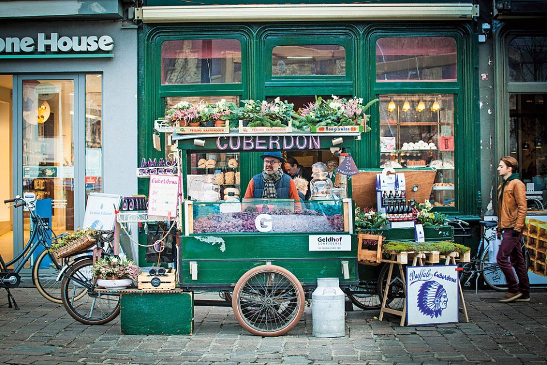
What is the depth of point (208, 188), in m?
7.246
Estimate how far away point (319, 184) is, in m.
7.418
